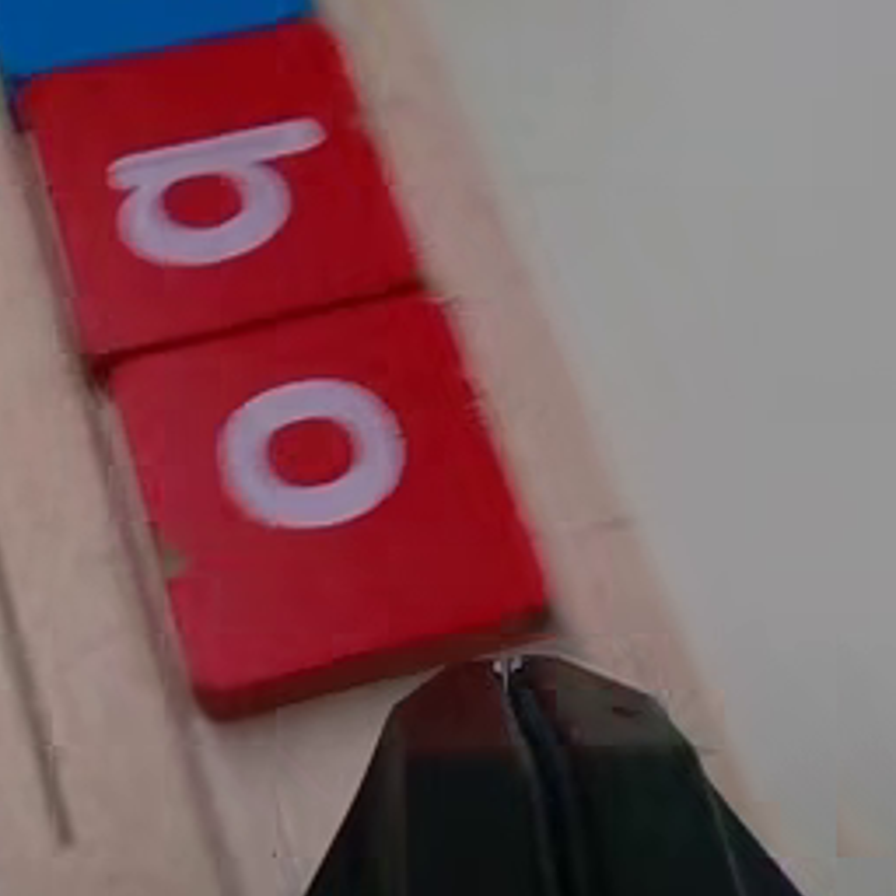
gripper aperture needed for the red block near <323, 481>, in cm? Answer in JSON.
Answer:
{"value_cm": 2.9}
Now find how far the red block near <323, 481> is from the pale wooden tray near <145, 838>. (Unit: cm) Answer in JSON.
Answer:
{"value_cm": 3.2}
What is the depth value of the pale wooden tray, in cm? Answer in JSON.
Answer:
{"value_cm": 10.7}
